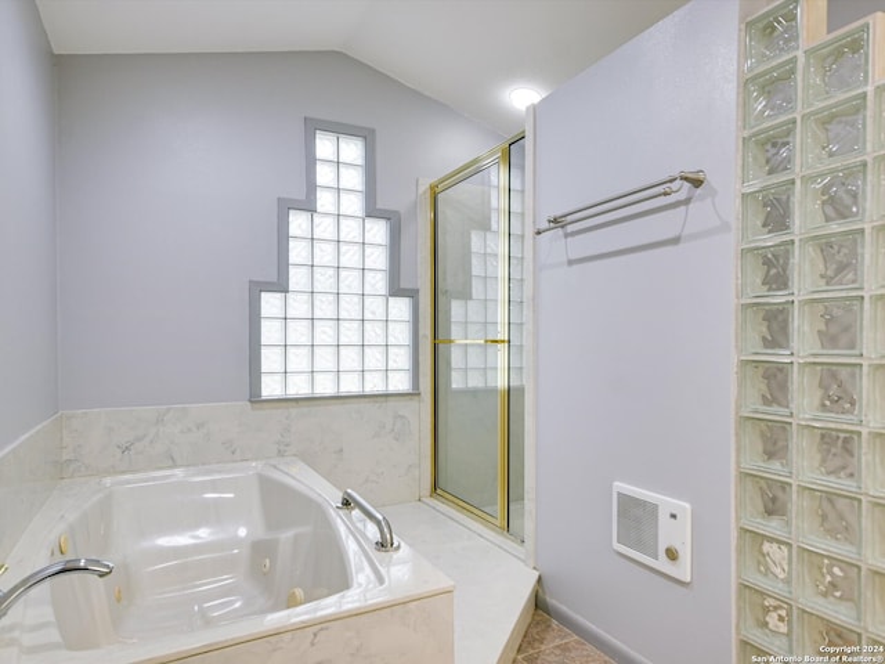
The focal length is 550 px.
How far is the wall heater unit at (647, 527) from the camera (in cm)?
166.2
